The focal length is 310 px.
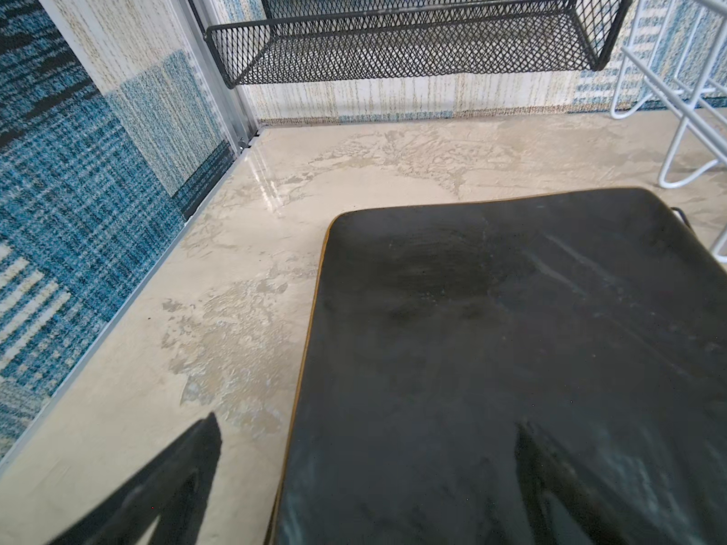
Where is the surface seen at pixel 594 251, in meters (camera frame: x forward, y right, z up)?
(0.161, 0.123, 0.011)

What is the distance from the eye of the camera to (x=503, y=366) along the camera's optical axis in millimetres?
131

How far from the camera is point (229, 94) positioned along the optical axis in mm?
416

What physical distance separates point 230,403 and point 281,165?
248 millimetres

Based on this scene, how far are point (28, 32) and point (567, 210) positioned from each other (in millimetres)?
406

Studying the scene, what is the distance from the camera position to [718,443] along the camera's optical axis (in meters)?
0.10

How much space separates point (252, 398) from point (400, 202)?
0.616ft

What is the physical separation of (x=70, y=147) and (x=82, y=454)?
0.23 meters

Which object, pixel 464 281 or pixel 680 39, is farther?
pixel 680 39

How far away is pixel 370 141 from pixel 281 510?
0.33 metres

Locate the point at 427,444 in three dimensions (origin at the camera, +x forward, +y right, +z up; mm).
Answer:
(117, 24, -61)

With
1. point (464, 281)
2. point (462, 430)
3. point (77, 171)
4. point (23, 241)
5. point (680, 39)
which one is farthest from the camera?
point (680, 39)

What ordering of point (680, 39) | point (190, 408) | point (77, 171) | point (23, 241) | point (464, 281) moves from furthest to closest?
point (680, 39) > point (77, 171) > point (23, 241) > point (190, 408) > point (464, 281)

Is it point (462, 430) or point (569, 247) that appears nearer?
point (462, 430)

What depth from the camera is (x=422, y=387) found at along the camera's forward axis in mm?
130

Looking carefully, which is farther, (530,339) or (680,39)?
(680,39)

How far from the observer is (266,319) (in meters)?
0.22

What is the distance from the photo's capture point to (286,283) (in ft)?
0.78

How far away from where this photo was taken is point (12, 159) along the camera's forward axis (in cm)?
22.6

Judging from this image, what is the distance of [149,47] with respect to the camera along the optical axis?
1.056 feet

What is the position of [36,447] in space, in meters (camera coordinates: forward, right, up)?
(0.187, -0.196, -0.099)

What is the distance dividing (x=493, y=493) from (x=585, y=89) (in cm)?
41.6

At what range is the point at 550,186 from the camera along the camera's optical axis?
0.860 ft
